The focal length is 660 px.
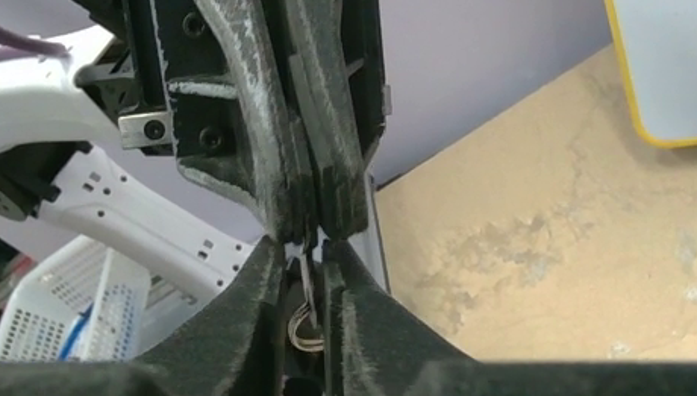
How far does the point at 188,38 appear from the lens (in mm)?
168

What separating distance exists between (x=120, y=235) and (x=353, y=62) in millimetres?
384

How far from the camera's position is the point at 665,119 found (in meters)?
0.551

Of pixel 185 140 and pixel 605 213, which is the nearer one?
pixel 185 140

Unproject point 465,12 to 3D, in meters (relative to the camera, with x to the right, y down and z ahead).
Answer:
(0.128, -0.204, 0.727)

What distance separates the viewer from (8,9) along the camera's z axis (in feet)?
2.249

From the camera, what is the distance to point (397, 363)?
0.079 m

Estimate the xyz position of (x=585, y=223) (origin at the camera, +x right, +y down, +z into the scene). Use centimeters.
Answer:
(20.8, 2.2, 59.3)

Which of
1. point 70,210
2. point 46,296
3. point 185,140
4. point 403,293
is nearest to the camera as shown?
point 185,140

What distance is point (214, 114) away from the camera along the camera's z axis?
171 millimetres

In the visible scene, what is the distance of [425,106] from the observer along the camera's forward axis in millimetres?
800

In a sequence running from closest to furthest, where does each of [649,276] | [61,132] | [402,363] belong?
[402,363] < [61,132] < [649,276]

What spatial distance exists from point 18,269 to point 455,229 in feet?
4.334

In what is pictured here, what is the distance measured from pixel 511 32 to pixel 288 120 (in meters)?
0.676

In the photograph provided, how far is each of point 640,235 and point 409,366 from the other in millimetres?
525

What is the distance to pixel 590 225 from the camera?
0.588 m

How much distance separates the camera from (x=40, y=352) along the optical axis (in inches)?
39.22

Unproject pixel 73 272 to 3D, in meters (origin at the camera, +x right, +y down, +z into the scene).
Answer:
(-0.430, 0.116, 1.006)

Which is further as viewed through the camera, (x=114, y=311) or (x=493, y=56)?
(x=114, y=311)

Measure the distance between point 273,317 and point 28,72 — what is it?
0.335m

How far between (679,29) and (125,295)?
73.3 centimetres

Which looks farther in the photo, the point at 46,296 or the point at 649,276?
the point at 46,296

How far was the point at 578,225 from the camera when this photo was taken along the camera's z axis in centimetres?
59.6
